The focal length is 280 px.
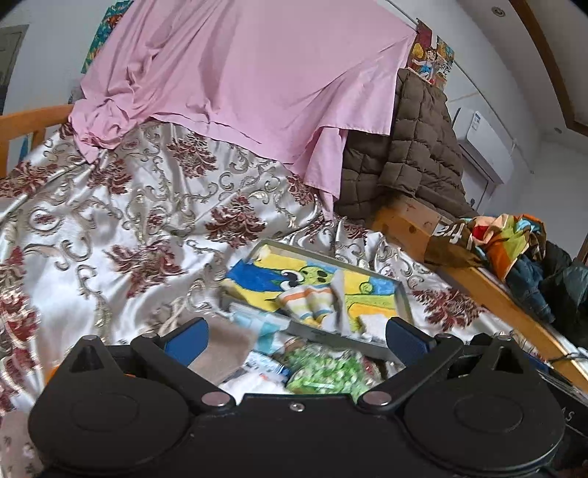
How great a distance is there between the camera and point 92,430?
3.7 cm

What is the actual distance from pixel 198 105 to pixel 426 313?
1013 millimetres

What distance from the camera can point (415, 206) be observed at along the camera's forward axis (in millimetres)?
867

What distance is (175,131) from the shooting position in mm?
720

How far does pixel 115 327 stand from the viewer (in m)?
0.28

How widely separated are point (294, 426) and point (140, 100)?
1.11 metres

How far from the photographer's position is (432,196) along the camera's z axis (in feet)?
2.95

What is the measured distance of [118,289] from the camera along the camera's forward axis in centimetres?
29.5

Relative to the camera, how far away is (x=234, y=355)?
29.7 centimetres

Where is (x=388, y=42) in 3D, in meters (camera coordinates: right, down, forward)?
(0.464, -1.081, 1.043)

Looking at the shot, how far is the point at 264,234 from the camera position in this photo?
2.347 feet

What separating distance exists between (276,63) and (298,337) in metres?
1.09

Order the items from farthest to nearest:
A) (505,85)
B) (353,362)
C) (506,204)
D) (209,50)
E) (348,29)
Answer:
(506,204)
(505,85)
(348,29)
(209,50)
(353,362)

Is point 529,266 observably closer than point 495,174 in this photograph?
Yes

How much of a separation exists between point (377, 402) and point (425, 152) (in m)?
0.95

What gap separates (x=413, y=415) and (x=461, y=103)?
207.1 centimetres

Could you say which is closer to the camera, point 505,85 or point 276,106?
point 276,106

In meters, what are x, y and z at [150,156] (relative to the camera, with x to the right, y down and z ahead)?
(-0.391, -0.258, 0.625)

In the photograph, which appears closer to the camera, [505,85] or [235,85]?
[235,85]

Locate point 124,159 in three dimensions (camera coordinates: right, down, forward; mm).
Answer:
(-448, -242, 578)

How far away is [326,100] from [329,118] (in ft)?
0.64

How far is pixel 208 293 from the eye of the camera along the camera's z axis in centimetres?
46.6

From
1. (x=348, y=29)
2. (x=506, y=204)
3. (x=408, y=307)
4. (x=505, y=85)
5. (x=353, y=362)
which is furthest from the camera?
(x=506, y=204)
